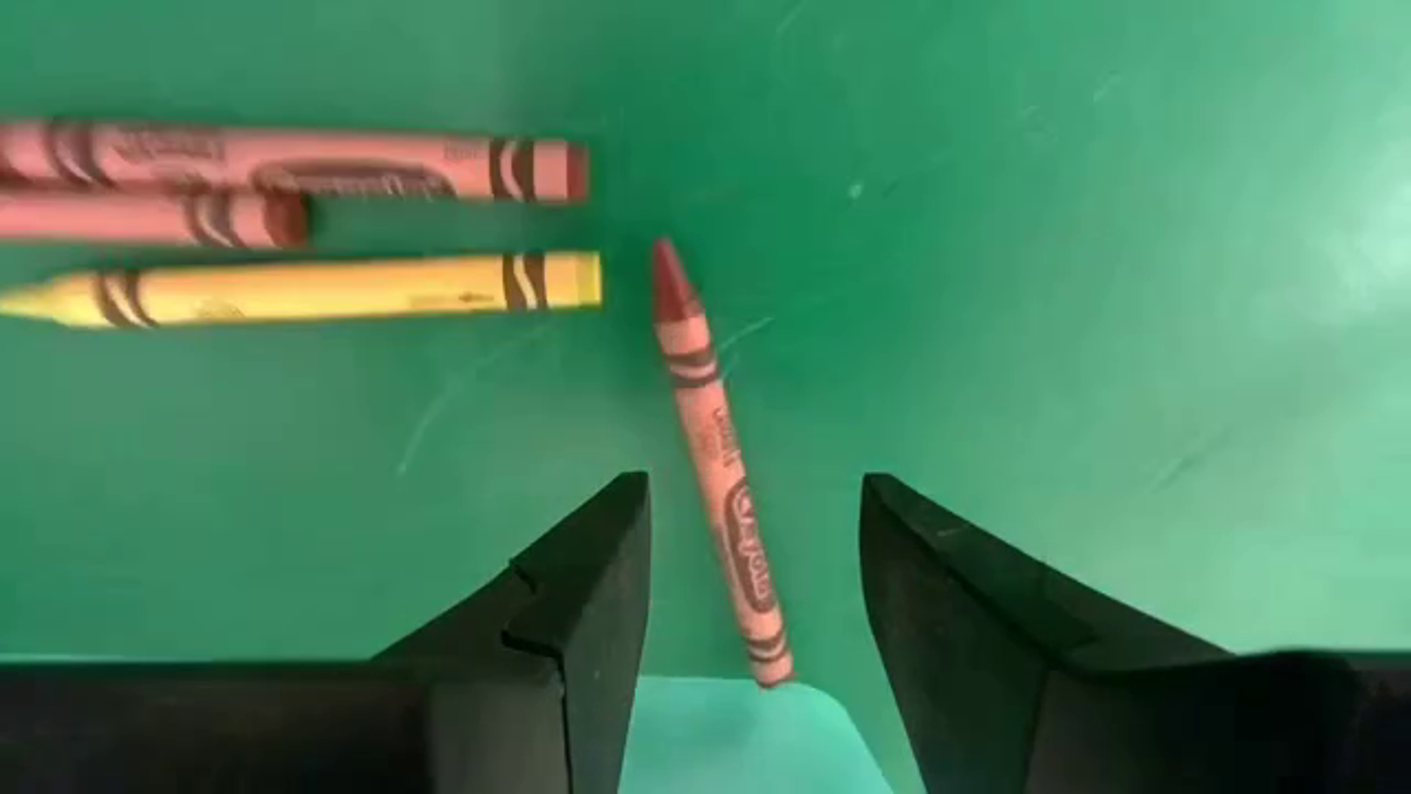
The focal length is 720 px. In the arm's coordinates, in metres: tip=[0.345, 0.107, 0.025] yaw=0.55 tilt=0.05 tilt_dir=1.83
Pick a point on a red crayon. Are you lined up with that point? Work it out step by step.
Red crayon: at (717, 466)
Where the gripper would land: (756, 451)
Offset right in the image ≈ -0.008 m
Offset up in the image ≈ -0.001 m
Image right, in the arm's axes = (cos(yaw), sin(yaw)) = (cos(0.55), sin(0.55)) = (0.853, 0.523)
Image up, in the arm's axes = (-sin(yaw), cos(yaw)) = (-0.523, 0.853)
Move = offset right · image right + offset up · image up = -0.008 · (0.853, 0.523) + (-0.001) · (-0.523, 0.853) = (-0.006, -0.005) m
Goal = tip + move = (0.345, 0.107) + (-0.006, -0.005) = (0.339, 0.102) m
Length of the move = √((-0.006)² + (-0.005)²) = 0.008 m
Lined up (within 0.02 m)? 0.008 < 0.02, so yes
